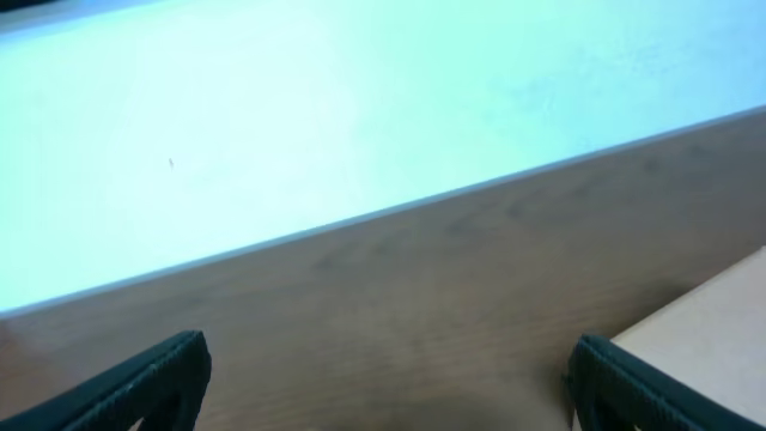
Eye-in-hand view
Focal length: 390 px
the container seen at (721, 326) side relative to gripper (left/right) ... right
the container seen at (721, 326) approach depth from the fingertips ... 13.0 centimetres
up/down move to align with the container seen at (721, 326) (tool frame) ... 10.9 centimetres down
